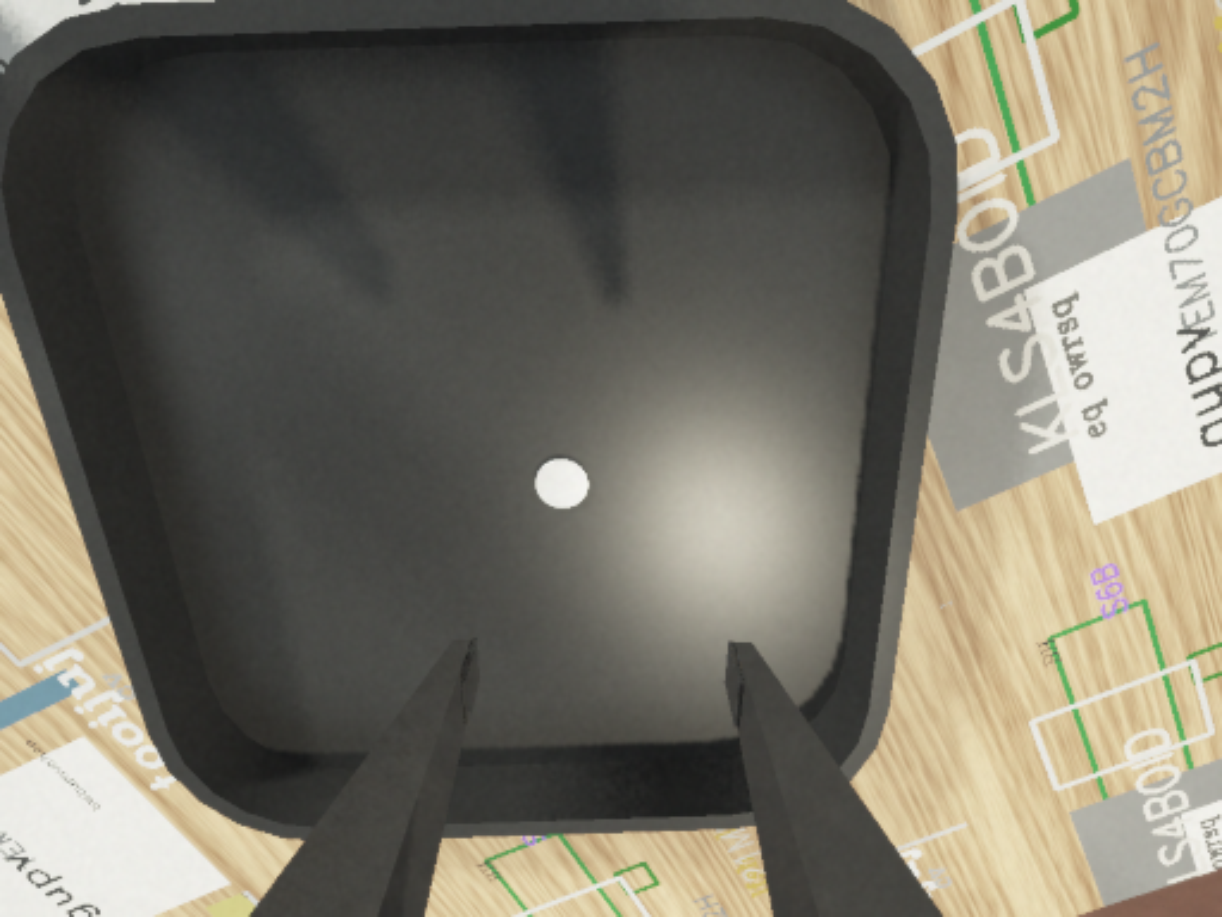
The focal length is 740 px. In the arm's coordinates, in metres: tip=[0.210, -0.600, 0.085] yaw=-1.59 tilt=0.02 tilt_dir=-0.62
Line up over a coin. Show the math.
Coin: pixel (562, 483)
Where the gripper would land: (602, 478)
Gap right in the image ≈ -0.016 m
Gap up in the image ≈ -0.001 m
Image right, in the arm's axes = (cos(yaw), sin(yaw)) = (cos(-1.59), sin(-1.59)) = (-0.019, -1.000)
Image up, in the arm's axes = (-sin(yaw), cos(yaw)) = (1.000, -0.019)
Move = gap right * image right + gap up * image up = -0.016 * (-0.019, -1.000) + (-0.001) * (1.000, -0.019) = (-0.001, 0.016) m
Target = tip + move = (0.210, -0.600) + (-0.001, 0.016) = (0.209, -0.584) m
Length of the move = sqrt((-0.001)^2 + 0.016^2) = 0.016 m
Lined up before moving (within 0.02 m)? 0.016 < 0.02, so yes
